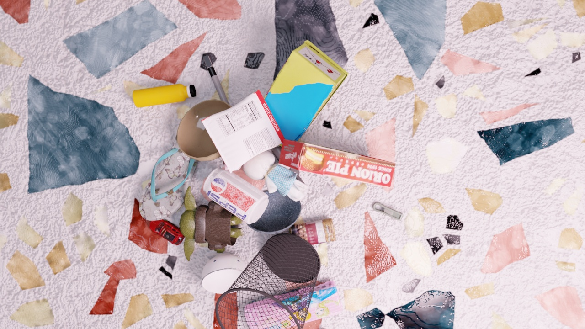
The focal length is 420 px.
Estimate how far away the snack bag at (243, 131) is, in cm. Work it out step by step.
Edges: (215, 147), (273, 116)
Physical size ≈ 14.2 cm
Size in the image = √((273 - 215)² + (147 - 116)²) = 66 px
Distance = focal length × physical size / size in the image = 420 × 14.2 / 66 = 90.4 cm
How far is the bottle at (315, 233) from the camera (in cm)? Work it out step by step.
Edges: (289, 233), (333, 225)
Physical size ≈ 10.6 cm
Size in the image = √((333 - 289)² + (233 - 225)²) = 45 px
Distance = focal length × physical size / size in the image = 420 × 10.6 / 45 = 98.9 cm
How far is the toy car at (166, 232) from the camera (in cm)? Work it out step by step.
Edges: (150, 221), (182, 241)
Physical size ≈ 9.3 cm
Size in the image = √((182 - 150)² + (241 - 221)²) = 38 px
Distance = focal length × physical size / size in the image = 420 × 9.3 / 38 = 102.8 cm
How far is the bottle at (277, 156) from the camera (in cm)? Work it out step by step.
Edges: (278, 146), (305, 183)
Physical size ≈ 11.1 cm
Size in the image = √((305 - 278)² + (183 - 146)²) = 46 px
Distance = focal length × physical size / size in the image = 420 × 11.1 / 46 = 101.3 cm
